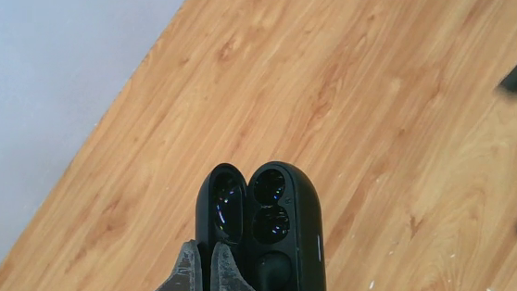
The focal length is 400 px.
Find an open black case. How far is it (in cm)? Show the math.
Location: (280, 234)
Opposite edges: (199, 249), (322, 245)
Apparent span = √((322 − 199)² + (249 − 245)²) = 123 px
True span ≈ 4.6 cm
Distance from the camera = focal length × true span ÷ apparent span = 400 × 4.6 ÷ 123 = 15.0 cm
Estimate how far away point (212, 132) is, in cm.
55.9
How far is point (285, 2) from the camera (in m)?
0.602
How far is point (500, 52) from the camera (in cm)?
43.6
